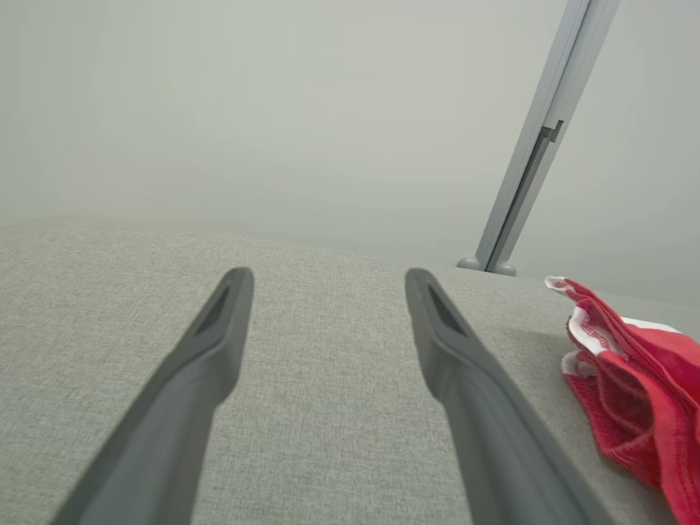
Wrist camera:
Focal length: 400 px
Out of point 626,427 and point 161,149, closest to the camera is point 626,427.
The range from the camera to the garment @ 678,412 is 20.2 cm.
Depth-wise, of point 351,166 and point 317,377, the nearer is point 317,377.
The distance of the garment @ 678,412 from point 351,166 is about 55.7 cm.
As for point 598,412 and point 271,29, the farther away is point 271,29.
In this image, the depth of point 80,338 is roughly 26.2 cm.
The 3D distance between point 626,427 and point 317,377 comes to 19.3 cm.
